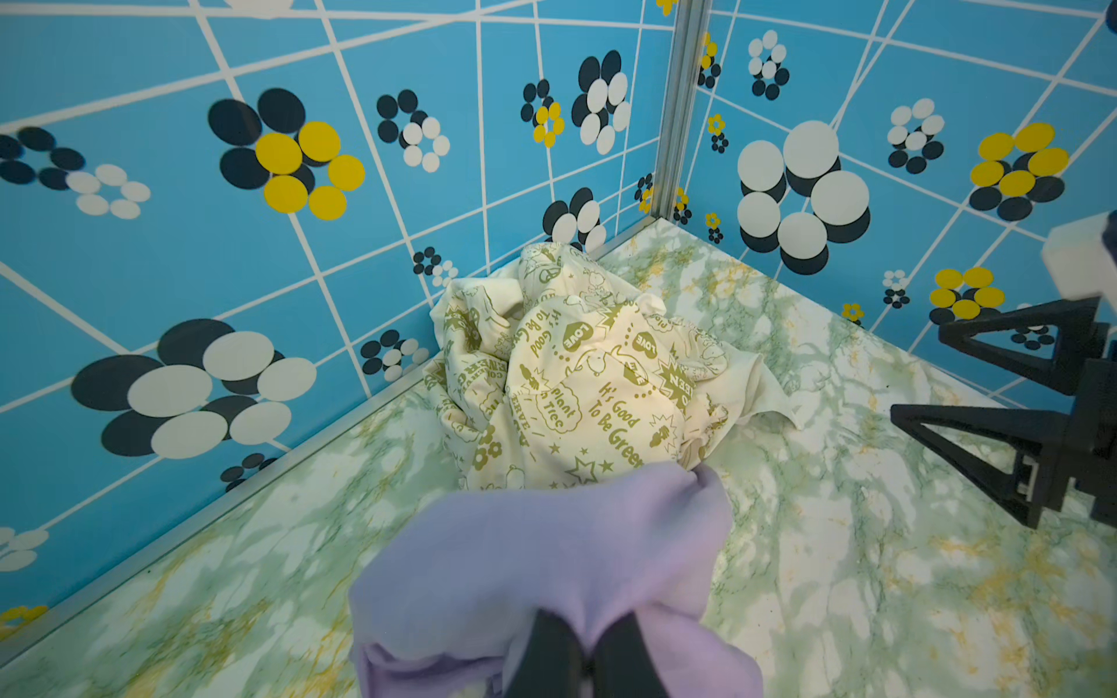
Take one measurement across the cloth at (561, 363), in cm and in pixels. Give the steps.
Real size: about 34.8 cm
Endpoints: (426, 385), (716, 340)
Size in pixels = sqrt((716 - 426)^2 + (385 - 340)^2) = 293 px
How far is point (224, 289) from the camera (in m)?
0.361
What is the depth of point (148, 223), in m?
0.305
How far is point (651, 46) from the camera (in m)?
0.588
